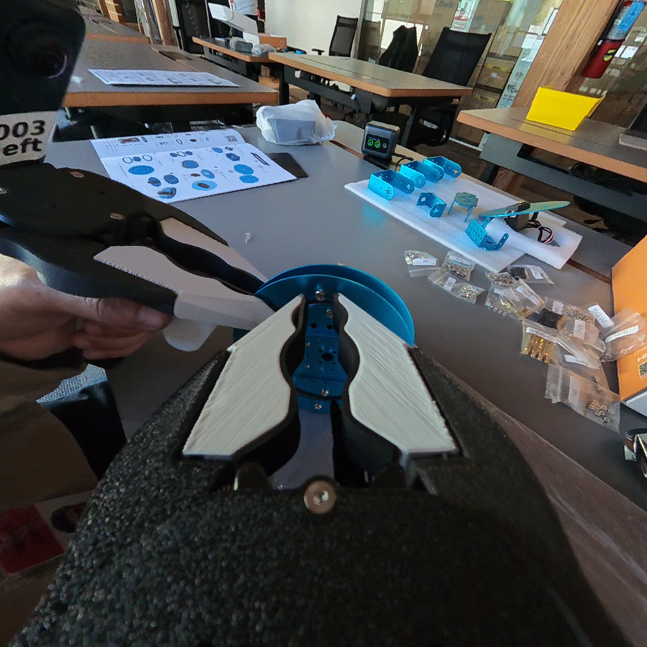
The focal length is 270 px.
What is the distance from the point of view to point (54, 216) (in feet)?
0.424

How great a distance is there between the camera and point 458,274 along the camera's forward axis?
0.367 m

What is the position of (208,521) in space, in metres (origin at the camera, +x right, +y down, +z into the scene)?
(-0.020, 0.035, 0.048)

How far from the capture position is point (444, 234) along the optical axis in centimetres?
43.1

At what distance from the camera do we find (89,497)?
19.3cm

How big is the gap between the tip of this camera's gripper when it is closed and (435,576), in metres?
0.124

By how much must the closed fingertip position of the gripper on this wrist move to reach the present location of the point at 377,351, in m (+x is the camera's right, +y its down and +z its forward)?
(0.019, 0.025, -0.059)

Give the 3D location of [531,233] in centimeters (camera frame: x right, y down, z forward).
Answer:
(34.5, -14.9, 45.1)

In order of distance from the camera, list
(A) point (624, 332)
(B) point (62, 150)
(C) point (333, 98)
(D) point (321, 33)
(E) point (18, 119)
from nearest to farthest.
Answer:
(E) point (18, 119), (A) point (624, 332), (B) point (62, 150), (C) point (333, 98), (D) point (321, 33)

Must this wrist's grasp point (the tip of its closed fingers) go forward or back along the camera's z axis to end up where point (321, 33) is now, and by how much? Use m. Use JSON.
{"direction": "forward", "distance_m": 4.399}

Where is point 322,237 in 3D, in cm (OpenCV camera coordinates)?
(-0.1, -12.5, 39.7)

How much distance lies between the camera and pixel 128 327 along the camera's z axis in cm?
15.5

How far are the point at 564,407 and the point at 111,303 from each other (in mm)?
358

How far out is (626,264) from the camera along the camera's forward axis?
1.244 ft

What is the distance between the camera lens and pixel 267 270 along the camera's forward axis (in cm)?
33.5

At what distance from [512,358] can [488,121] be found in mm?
1215

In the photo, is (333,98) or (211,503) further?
(333,98)

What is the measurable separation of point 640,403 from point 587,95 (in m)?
3.591

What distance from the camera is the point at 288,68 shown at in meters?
1.900

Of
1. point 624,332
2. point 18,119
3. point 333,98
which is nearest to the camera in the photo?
point 18,119

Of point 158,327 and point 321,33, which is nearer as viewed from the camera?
point 158,327

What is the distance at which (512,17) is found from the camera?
287.8 centimetres

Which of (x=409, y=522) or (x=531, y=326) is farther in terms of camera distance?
(x=531, y=326)

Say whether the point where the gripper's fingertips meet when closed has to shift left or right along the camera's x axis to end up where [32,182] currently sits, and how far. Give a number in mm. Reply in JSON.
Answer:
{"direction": "left", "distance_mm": 148}

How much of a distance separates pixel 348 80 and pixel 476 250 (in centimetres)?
162.2

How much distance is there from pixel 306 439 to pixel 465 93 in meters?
2.229

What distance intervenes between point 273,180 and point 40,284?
1.450ft
